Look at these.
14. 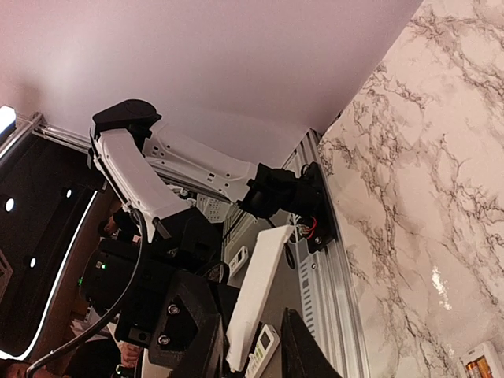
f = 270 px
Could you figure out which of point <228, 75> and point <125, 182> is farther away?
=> point <228, 75>
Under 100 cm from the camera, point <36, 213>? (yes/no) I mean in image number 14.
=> no
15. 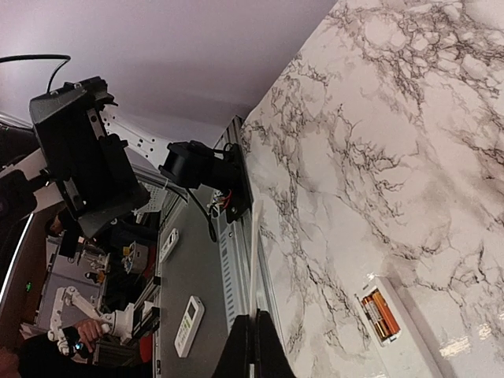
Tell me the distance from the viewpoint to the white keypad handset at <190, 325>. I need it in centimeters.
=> 49.9 cm
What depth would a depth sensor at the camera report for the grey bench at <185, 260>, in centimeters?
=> 67.3 cm
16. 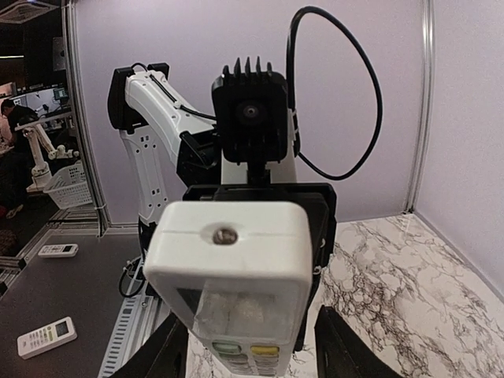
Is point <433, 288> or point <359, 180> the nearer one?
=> point <433, 288>
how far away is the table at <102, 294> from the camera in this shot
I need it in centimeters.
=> 52.1 cm
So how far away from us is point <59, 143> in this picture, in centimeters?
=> 107.3 cm
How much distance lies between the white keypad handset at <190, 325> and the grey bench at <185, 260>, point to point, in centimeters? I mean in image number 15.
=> 20.1 cm
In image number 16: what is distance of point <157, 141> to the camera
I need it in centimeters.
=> 48.3 cm
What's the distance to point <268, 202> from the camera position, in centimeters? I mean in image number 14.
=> 45.5 cm
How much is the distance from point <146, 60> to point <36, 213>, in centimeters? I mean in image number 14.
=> 388.0 cm
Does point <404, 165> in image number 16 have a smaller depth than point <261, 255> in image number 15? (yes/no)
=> no
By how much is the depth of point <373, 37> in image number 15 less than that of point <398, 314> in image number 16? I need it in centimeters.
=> 9.5 cm
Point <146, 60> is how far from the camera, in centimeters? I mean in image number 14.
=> 52.9 cm
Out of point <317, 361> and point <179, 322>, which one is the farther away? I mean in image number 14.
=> point <179, 322>
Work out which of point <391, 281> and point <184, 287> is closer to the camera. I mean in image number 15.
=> point <391, 281>
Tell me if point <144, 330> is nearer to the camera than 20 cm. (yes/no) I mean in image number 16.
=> no
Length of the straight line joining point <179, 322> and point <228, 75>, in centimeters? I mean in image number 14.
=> 52.3 cm
